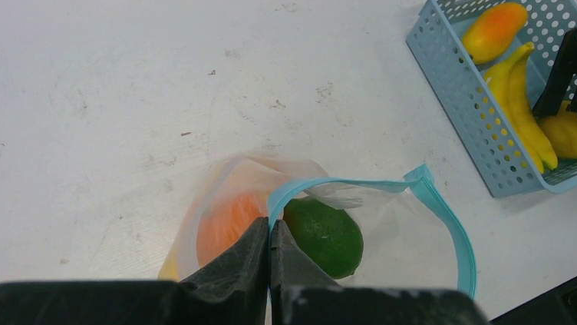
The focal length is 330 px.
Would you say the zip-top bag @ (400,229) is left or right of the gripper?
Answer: Right
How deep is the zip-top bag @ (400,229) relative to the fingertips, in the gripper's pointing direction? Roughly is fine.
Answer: 14 cm
